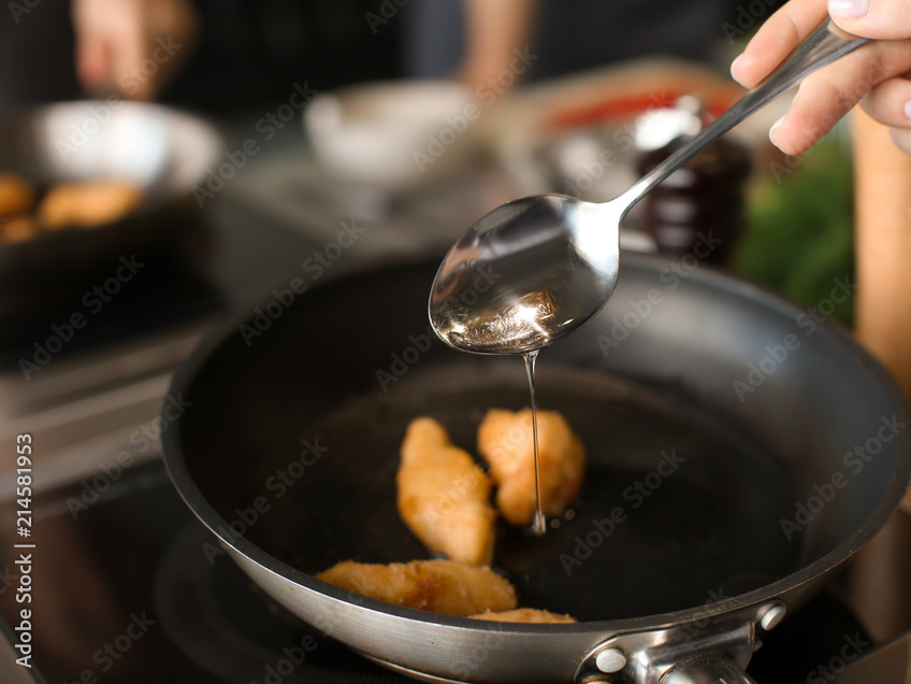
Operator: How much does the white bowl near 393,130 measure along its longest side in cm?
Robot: ~12.4 centimetres
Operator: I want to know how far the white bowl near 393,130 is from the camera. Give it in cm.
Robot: ~87.7 centimetres
